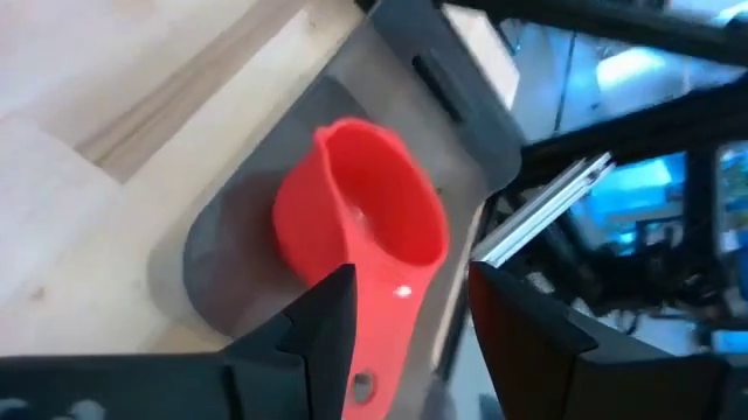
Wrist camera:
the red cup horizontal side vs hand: left
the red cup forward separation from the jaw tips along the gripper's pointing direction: 11.6 cm
